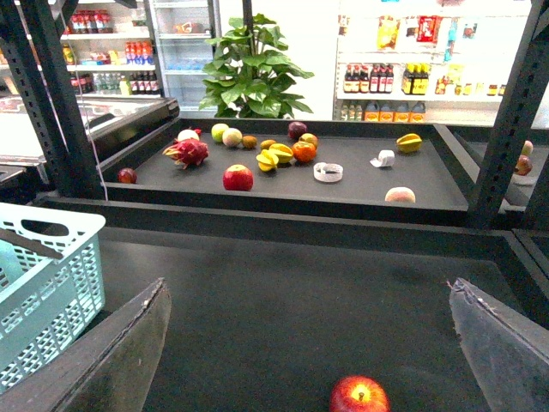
what's the real distance pixel (511,391) to pixel (81,398)
Measure in cm. Just the number. 9.1
How far is it from pixel (509,237) over to pixel (274,157) in cm? Just the number. 75.8
Estimate the camera's range to pixel (274,157). Measure in cm. Just the number. 123.0
